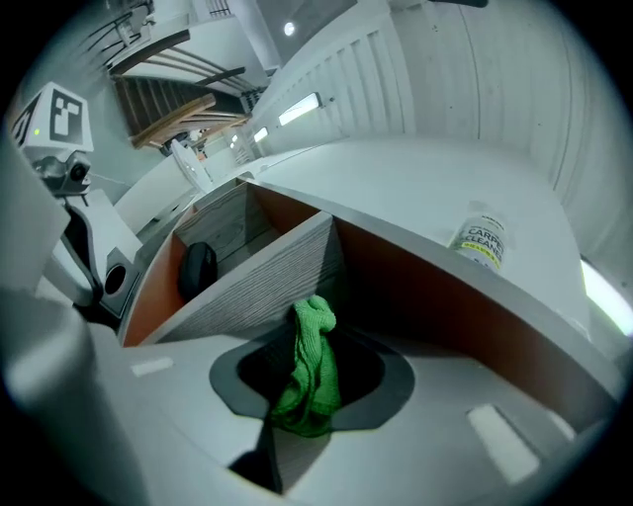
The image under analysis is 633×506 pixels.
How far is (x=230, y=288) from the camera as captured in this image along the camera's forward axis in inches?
2.81

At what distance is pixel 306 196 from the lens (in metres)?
0.126

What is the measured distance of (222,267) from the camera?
332 mm

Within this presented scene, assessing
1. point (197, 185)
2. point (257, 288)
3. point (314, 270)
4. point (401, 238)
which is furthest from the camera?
point (197, 185)

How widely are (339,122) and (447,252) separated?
2.083 metres

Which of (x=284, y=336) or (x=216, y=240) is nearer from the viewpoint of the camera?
(x=284, y=336)

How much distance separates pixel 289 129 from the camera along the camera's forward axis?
2217mm

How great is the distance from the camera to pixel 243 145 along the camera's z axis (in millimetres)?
3572

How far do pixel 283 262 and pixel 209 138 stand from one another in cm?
498.5

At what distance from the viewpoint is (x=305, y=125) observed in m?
1.892

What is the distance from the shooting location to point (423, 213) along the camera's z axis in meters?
0.234

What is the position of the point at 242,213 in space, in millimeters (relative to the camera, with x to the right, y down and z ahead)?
(-180, -83, 339)

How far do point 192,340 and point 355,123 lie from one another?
197.4cm

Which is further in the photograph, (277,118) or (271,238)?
(277,118)

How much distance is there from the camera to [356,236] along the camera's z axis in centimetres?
8.2

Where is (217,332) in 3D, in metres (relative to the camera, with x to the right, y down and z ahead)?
(-0.063, 0.054, 0.078)

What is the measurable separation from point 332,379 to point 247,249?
344mm

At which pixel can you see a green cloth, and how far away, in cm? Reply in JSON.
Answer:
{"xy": [311, 372], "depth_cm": 7.2}
